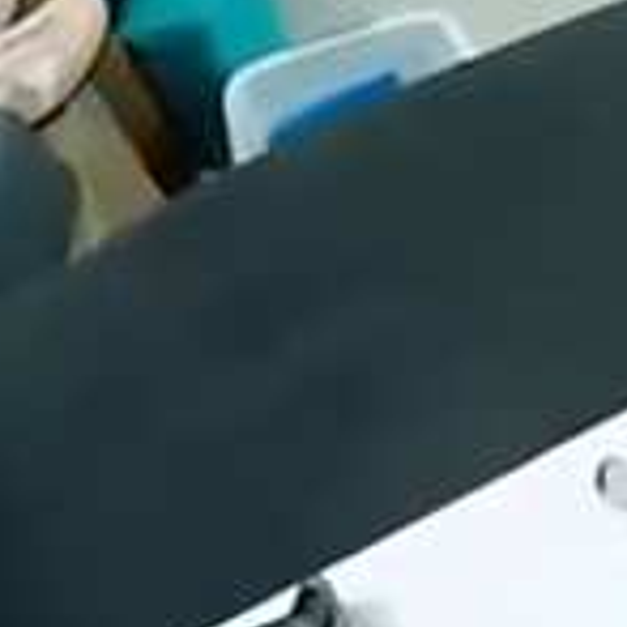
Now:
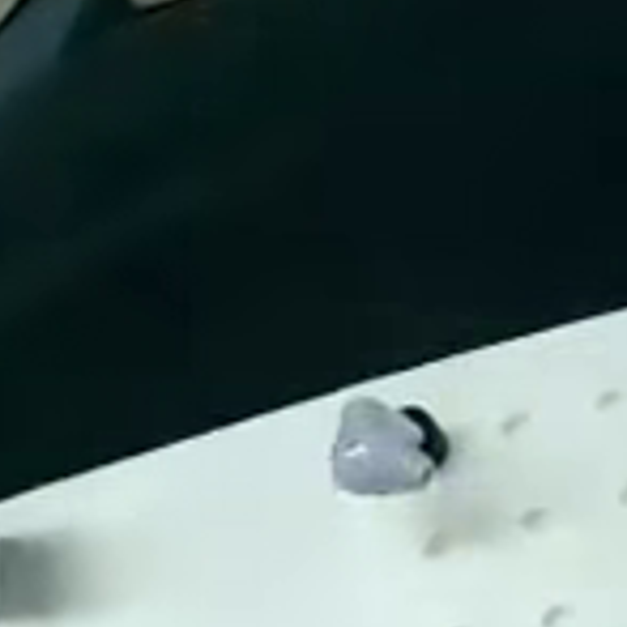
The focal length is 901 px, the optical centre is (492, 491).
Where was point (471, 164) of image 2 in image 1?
[562, 289]
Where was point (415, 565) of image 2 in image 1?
out of view
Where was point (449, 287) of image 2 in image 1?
[582, 375]
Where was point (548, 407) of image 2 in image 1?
out of view
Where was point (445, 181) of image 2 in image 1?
[550, 303]
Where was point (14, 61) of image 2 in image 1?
out of view
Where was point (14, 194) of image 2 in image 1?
[164, 347]
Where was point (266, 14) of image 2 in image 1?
[341, 178]
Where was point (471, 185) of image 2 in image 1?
[568, 304]
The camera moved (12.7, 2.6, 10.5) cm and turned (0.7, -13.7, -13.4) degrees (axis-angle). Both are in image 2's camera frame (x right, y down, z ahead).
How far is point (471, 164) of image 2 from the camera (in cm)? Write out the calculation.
In image 1: (562, 289)
Lens distortion: too large to triangulate
Depth by eye: about 21.5 cm
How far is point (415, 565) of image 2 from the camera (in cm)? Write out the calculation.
In image 1: out of view, so can't triangulate
Depth by eye: about 17.8 cm
